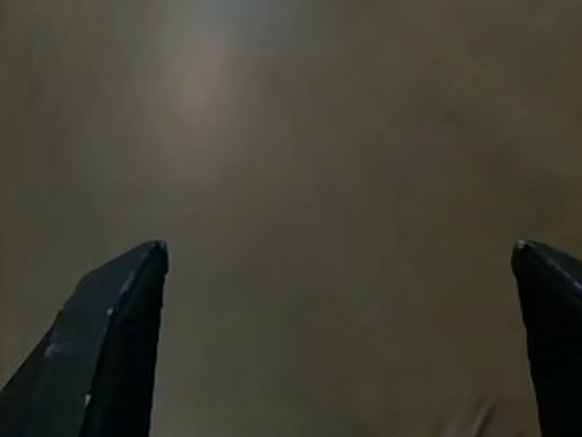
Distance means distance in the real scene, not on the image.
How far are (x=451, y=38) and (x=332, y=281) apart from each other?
0.581 ft

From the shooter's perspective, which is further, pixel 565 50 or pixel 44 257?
pixel 565 50

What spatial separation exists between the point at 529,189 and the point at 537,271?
18.4 centimetres

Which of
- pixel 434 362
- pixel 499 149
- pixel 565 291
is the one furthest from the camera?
pixel 499 149

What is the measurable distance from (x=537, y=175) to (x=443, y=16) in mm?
127

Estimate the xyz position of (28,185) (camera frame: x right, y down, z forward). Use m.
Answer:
(-0.081, -0.010, 0.244)

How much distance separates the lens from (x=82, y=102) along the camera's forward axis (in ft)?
0.92

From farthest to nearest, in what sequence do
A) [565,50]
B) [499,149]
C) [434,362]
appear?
1. [565,50]
2. [499,149]
3. [434,362]

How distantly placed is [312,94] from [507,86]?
8.8cm

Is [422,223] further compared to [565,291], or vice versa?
[422,223]

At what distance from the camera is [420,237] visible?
0.827 feet

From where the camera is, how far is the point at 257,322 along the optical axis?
0.22m

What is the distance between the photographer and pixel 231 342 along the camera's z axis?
0.686ft

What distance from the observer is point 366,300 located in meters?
0.23

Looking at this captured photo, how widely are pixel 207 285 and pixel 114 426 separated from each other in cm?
14.2

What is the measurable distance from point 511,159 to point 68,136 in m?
0.16

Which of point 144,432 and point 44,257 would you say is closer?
point 144,432

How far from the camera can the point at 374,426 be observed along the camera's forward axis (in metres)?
0.19

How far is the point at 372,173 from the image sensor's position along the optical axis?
0.27 metres

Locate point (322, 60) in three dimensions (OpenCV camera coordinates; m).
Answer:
(0.014, -0.066, 0.327)

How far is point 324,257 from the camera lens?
0.24 meters

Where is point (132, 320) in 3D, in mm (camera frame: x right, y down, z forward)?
(-18, 12, 91)

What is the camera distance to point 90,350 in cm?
8.1
